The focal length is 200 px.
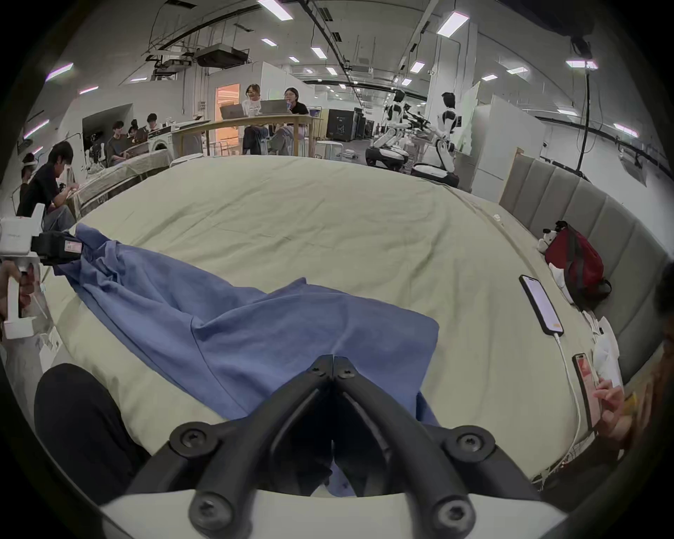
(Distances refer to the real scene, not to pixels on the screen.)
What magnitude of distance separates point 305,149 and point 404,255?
2.626 m

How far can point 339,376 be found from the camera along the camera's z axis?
3.15 inches

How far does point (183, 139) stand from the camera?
1.604 m

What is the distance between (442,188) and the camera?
82.0 cm

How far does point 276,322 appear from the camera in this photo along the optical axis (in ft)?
0.484

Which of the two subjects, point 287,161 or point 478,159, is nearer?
point 287,161

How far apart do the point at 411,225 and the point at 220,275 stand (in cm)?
38.7

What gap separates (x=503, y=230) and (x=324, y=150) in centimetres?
238.8

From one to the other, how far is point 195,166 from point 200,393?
1.120m

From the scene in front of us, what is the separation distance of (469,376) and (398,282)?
0.155m

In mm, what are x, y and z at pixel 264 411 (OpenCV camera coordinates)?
(-28, 54, 60)

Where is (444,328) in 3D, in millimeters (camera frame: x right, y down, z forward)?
(132, 72, 217)

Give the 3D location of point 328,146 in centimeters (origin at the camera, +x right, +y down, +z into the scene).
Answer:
(-11.5, -154.2, 218.5)

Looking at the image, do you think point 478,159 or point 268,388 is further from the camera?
point 478,159

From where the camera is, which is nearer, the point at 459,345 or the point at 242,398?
the point at 242,398

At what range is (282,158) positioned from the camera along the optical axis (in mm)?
882

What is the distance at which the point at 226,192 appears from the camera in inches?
18.82

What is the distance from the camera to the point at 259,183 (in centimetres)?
54.2

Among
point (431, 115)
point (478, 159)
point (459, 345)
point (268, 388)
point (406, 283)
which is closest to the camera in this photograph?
point (268, 388)

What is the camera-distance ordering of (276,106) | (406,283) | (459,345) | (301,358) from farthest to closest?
(276,106)
(406,283)
(459,345)
(301,358)

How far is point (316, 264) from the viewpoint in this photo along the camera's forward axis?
281 mm

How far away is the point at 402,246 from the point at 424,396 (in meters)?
0.255

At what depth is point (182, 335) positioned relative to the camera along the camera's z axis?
0.446 ft
